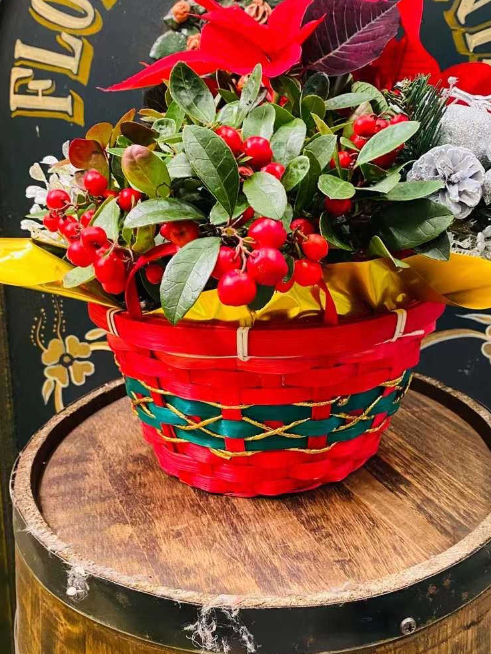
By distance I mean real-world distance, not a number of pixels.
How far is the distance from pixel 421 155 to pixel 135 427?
525 millimetres

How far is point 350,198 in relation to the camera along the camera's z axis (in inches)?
25.3

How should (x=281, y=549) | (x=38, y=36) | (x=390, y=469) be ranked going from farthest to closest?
(x=38, y=36) > (x=390, y=469) > (x=281, y=549)

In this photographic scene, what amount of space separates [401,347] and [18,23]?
0.87 meters

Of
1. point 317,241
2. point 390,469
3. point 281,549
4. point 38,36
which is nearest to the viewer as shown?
point 317,241

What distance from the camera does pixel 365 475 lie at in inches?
33.0

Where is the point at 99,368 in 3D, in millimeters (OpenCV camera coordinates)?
(-265, 76, 1376)

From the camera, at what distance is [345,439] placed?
0.76 meters

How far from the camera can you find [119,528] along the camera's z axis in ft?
2.51

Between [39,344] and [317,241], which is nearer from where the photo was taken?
[317,241]

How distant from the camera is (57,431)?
0.95 meters

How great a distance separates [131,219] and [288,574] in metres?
0.35

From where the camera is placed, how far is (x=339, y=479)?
82cm

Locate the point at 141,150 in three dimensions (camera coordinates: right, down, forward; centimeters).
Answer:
(-8, -14, 61)

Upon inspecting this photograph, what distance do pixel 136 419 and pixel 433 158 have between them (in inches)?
21.6

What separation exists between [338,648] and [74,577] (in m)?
0.24

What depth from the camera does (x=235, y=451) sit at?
2.46ft

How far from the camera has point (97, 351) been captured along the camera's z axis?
4.49ft

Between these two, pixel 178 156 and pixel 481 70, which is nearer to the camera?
pixel 178 156

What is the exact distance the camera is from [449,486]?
816mm

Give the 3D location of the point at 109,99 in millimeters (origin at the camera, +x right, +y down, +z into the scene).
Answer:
(-224, -376, 1243)

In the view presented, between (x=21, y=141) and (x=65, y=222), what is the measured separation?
0.63m

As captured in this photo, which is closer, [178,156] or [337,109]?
[178,156]
